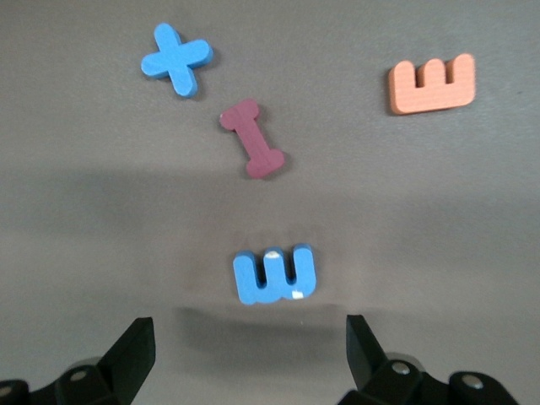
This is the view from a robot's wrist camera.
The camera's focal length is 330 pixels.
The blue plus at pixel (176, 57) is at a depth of 13.6 cm.
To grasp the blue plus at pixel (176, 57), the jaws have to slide left.
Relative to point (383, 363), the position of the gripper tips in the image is higher.
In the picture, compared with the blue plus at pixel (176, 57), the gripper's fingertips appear lower.
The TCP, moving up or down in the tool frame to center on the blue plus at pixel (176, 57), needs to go 12.3 cm up.
